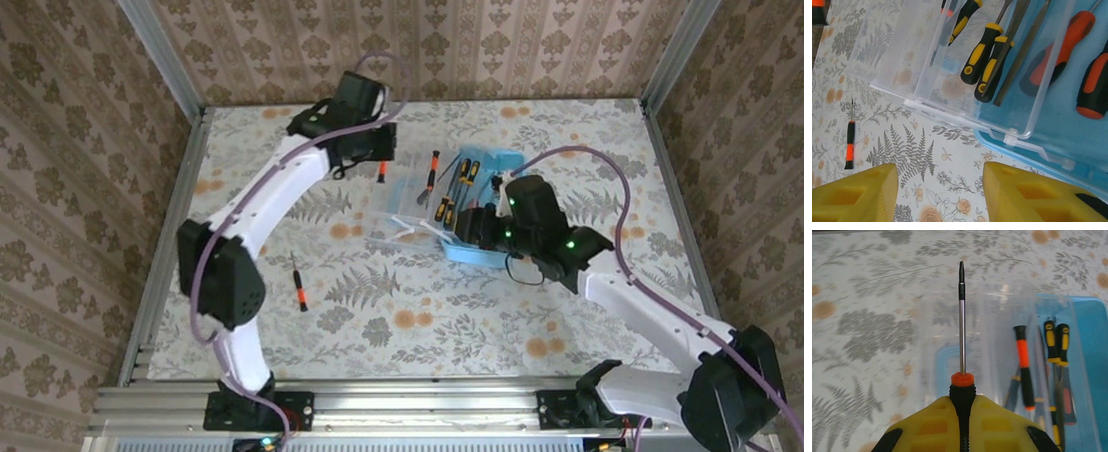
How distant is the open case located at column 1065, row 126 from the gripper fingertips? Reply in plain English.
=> The open case located at column 1065, row 126 lies roughly 18.0 centimeters from the fingertips.
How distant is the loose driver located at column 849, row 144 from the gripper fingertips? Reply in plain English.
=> The loose driver located at column 849, row 144 lies roughly 37.3 centimeters from the fingertips.
